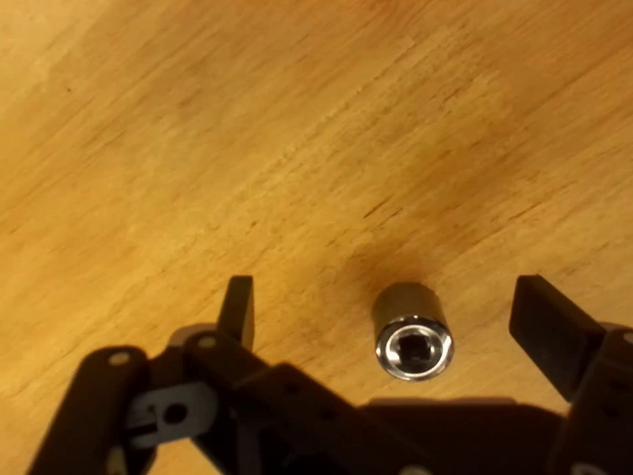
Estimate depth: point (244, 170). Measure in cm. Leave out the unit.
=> 18.7
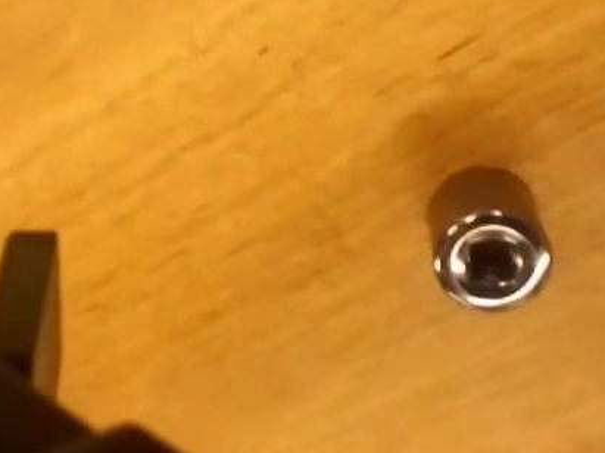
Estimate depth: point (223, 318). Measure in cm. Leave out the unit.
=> 31.1
